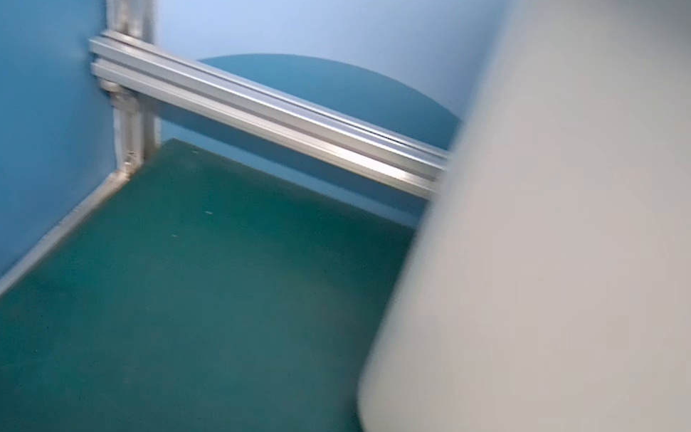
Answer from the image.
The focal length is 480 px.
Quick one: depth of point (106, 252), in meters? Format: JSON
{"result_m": 0.352}
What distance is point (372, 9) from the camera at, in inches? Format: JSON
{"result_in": 16.1}
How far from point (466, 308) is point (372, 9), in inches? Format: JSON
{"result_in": 11.0}
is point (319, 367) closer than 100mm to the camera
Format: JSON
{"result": false}
